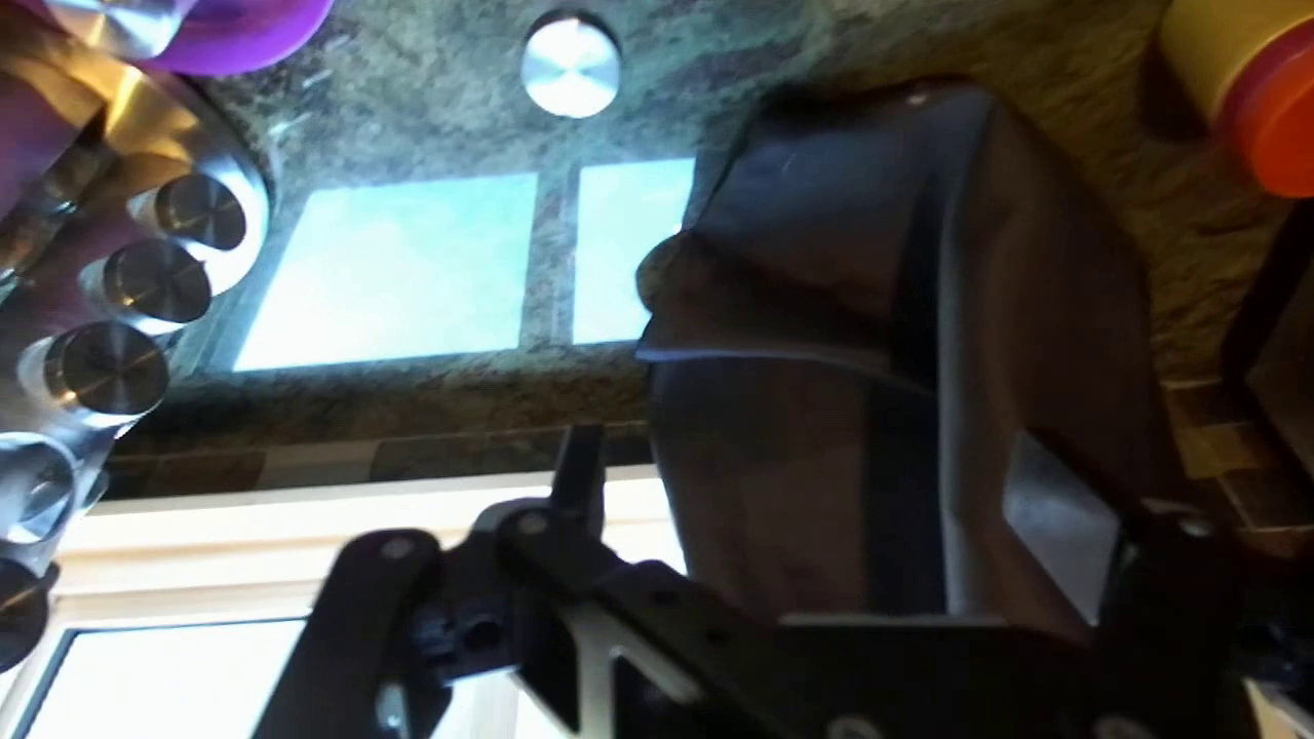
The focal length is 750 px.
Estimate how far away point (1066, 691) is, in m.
0.078
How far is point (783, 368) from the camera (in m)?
0.511
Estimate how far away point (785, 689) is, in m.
0.074
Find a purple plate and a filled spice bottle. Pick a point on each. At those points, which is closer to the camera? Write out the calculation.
Purple plate: at (245, 36), depth ~ 39.4 cm
Filled spice bottle: at (571, 68), depth ~ 33.1 cm
Compare the depths: 33.1 < 39.4
Answer: filled spice bottle
